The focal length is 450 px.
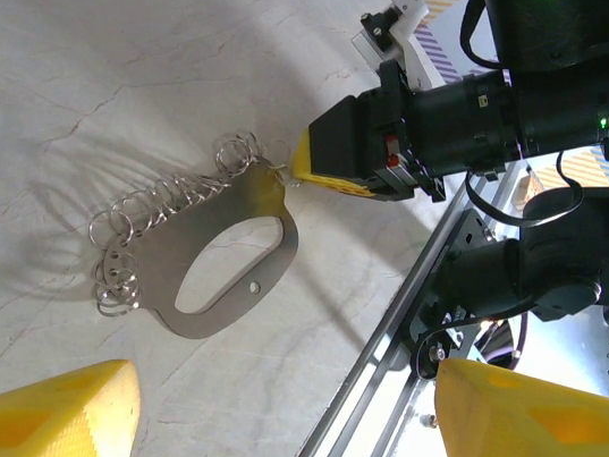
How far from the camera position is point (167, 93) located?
0.964 feet

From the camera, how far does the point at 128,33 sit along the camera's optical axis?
11.34 inches

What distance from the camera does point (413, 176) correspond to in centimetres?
27.7

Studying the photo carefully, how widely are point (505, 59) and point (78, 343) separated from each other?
25.8cm

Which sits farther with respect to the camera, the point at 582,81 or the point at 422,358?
the point at 422,358

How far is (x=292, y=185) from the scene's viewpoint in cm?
34.1

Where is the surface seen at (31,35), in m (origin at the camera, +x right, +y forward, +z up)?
(-0.158, 0.245, 0.112)

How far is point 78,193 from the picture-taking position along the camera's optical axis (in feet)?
0.776

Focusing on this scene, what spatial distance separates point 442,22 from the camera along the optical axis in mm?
611

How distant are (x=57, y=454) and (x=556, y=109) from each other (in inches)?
10.13

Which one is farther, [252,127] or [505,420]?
[252,127]

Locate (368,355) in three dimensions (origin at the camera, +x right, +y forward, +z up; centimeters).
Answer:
(4.7, 33.8, -9.5)

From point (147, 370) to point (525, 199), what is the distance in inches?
19.90

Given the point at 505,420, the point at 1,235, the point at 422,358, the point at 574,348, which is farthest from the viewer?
the point at 574,348

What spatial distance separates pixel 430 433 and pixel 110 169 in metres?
0.303

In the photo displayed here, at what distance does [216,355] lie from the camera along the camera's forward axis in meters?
0.260

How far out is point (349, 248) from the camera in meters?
0.361

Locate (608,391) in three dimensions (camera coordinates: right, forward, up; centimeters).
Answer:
(37.5, 56.9, -20.1)

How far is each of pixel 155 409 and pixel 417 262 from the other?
265mm

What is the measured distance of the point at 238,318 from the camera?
27.7 cm

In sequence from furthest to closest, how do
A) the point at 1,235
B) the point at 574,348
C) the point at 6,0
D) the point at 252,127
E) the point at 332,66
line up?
the point at 574,348
the point at 332,66
the point at 252,127
the point at 6,0
the point at 1,235

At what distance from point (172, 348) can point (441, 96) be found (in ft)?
0.696

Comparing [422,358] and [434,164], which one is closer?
[434,164]
